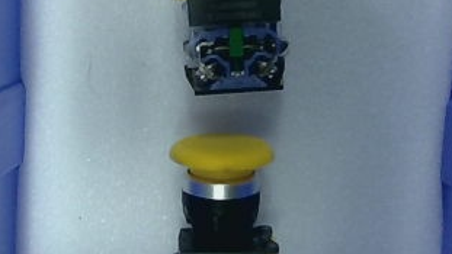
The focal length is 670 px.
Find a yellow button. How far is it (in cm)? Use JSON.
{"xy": [214, 157], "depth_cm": 24.2}
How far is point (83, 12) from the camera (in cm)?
26.6
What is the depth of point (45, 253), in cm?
27.6
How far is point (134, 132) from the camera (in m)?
0.272
